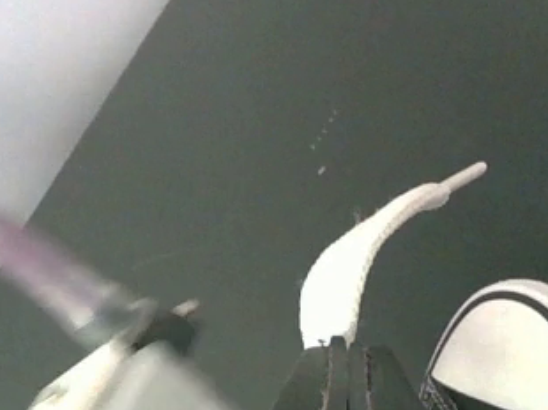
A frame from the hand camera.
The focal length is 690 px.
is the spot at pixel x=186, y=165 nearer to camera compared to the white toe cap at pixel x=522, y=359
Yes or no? No
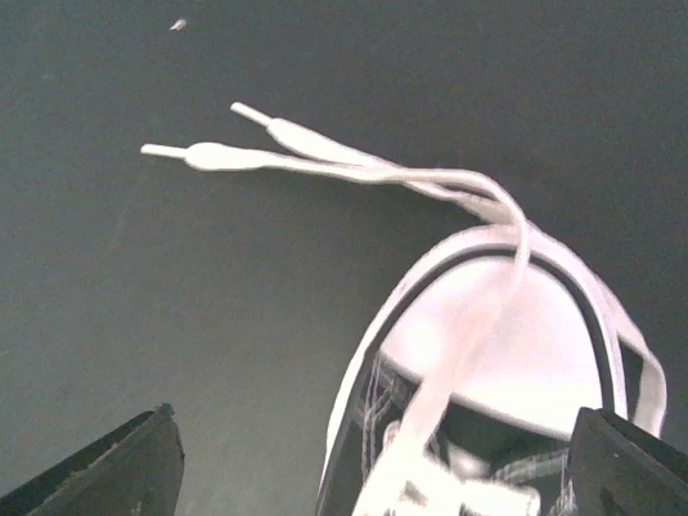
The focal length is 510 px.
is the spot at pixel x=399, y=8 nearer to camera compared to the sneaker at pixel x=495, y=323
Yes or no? No
